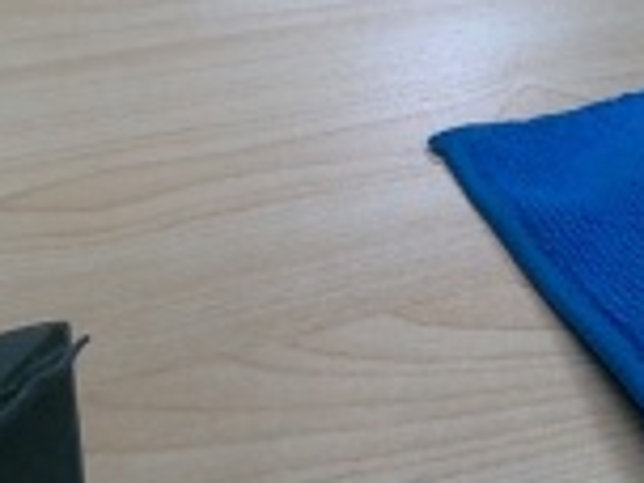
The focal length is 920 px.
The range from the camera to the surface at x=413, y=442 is 7 in.
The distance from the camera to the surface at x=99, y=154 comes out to 8 in.
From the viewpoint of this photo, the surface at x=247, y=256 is 8 in away.
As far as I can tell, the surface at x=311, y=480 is 6 in from the camera.
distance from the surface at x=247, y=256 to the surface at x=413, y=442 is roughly 2 in
